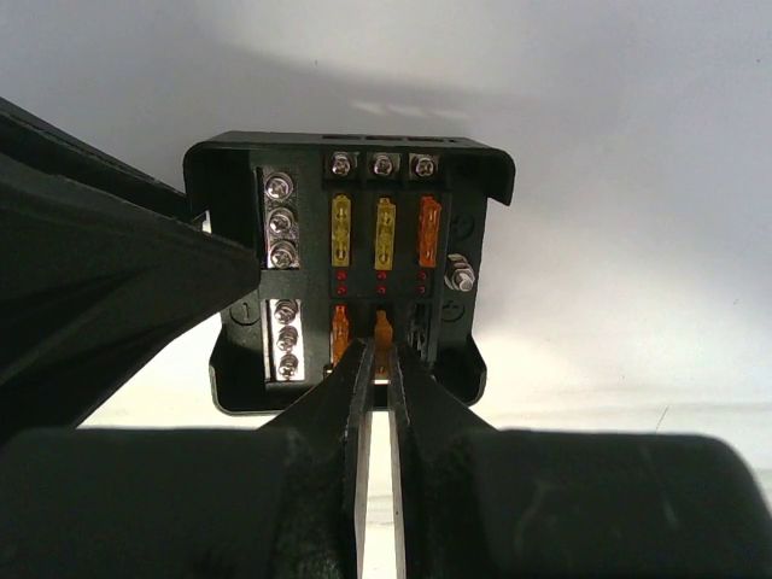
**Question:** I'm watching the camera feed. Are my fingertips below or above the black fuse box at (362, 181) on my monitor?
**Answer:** Below

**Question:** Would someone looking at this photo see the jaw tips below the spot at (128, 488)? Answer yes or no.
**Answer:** No

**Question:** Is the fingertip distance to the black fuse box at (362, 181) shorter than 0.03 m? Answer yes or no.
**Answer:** No

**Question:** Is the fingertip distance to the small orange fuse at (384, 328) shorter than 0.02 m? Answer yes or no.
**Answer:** Yes

